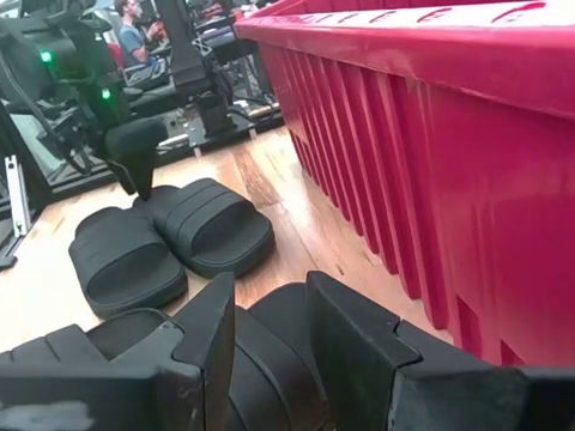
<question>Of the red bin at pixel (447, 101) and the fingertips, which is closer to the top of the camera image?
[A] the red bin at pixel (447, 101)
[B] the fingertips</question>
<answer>[A]</answer>
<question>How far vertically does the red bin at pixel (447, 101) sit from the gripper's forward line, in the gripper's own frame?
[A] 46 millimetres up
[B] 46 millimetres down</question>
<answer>[A]</answer>
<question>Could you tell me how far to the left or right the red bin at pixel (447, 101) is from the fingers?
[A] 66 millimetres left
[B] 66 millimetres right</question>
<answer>[B]</answer>
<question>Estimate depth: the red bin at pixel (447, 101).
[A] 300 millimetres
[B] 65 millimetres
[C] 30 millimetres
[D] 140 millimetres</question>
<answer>[D]</answer>
